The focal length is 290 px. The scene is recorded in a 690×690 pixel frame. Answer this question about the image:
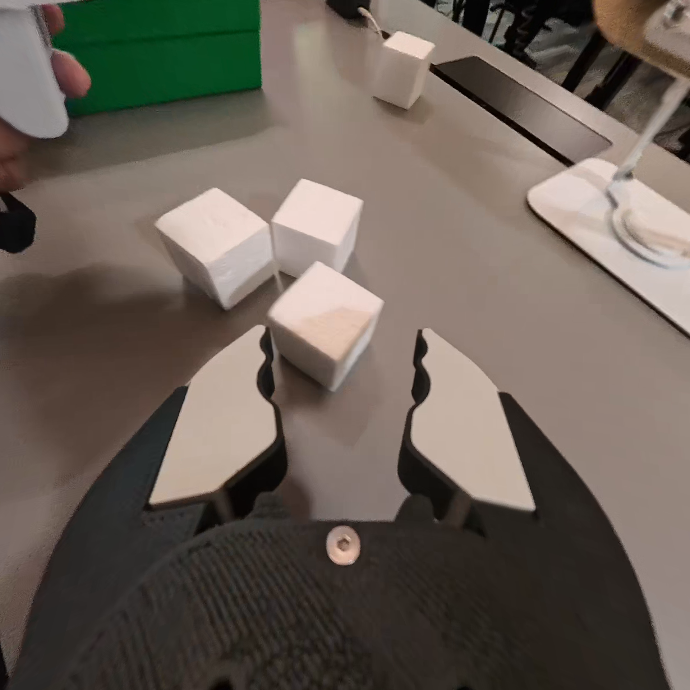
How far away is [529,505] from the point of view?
6.1cm

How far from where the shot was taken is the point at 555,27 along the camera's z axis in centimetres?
261.5

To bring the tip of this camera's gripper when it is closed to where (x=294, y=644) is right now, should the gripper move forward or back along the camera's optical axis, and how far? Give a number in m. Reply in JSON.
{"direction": "back", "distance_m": 0.106}

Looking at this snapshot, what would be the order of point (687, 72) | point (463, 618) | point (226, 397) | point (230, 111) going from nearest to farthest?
1. point (463, 618)
2. point (226, 397)
3. point (687, 72)
4. point (230, 111)

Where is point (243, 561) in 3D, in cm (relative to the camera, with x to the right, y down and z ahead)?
(-1.7, 3.6, 4.8)

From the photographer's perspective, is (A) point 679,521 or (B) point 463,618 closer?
(B) point 463,618

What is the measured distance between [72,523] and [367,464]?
5.56 inches

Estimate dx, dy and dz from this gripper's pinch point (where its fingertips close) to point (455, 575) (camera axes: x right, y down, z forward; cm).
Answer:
(1.8, 4.5, -9.9)

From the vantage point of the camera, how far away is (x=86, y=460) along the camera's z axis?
158 millimetres

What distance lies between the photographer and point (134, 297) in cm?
20.5

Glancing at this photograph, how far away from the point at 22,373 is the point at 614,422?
39.0cm

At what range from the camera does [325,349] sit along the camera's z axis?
0.498 feet

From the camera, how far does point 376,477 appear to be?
172 mm

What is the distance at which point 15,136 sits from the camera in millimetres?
146

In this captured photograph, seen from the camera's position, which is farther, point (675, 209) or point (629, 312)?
point (675, 209)

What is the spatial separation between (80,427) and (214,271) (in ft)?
0.381

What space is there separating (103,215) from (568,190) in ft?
1.494

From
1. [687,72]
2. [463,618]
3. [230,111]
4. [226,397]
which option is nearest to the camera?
[463,618]

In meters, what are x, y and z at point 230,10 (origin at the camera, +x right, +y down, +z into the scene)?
(-0.108, -0.315, 0.273)

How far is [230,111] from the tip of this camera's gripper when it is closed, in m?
0.324

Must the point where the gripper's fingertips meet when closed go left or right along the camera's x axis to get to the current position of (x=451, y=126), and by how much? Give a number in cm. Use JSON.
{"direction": "right", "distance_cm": 13.2}

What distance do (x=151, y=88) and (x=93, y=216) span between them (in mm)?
165

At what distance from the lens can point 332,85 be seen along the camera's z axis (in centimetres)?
36.5

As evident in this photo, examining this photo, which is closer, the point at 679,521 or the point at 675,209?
the point at 679,521

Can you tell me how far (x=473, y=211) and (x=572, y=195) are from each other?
0.414ft

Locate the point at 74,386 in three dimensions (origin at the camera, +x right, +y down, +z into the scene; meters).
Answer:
(-0.163, 0.025, 0.174)

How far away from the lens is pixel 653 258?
0.279 meters
